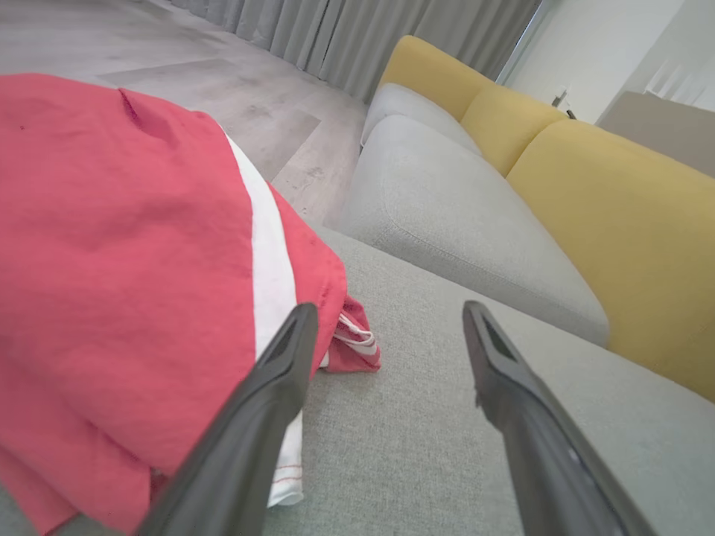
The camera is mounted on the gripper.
> Please tell me whether point [16, 204] or point [381, 404] is farther from the camera.
[A] point [381, 404]
[B] point [16, 204]
A
> Need to know if point [530, 103] is further from the camera than point [314, 208].
[A] Yes
[B] No
A
> How far back from the lens is point [614, 62]?
[A] 1.66 meters
[B] 3.08 meters
[C] 0.89 meters
A
> Is point [637, 482] more in the foreground than point [236, 66]?
[A] No
[B] Yes
B
> Estimate how far point [16, 204] lies from point [314, 208] in the physical scene.
[A] 5.56 meters
[B] 0.53 meters
[C] 2.54 meters
[D] 1.16 meters
D
